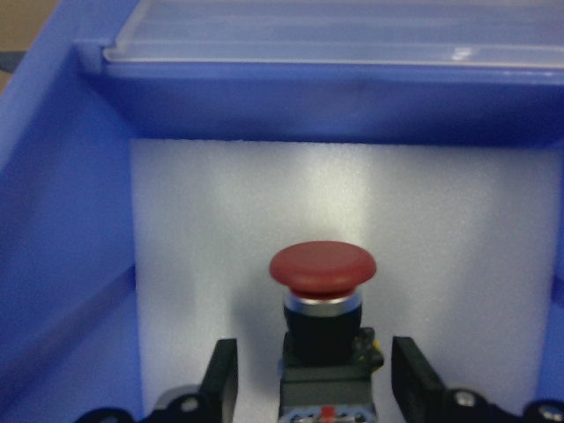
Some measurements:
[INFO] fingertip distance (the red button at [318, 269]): 4.3 cm
